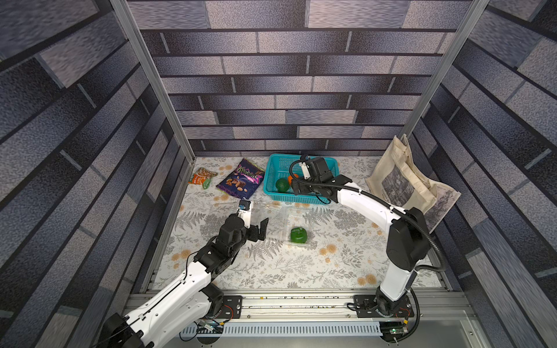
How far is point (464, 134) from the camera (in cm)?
77.5
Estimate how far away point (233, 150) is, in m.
1.248
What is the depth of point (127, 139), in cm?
75.5
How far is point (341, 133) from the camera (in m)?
1.157
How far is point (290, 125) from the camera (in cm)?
111.3
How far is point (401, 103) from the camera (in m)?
1.017
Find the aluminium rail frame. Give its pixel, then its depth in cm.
(295, 319), 74.8 cm
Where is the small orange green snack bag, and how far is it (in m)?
(203, 177), 1.091 m
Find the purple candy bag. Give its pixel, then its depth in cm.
(242, 181), 105.5 cm
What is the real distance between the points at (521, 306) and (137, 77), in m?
1.467
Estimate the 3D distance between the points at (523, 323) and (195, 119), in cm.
141.4
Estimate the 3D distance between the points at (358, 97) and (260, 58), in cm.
48.3
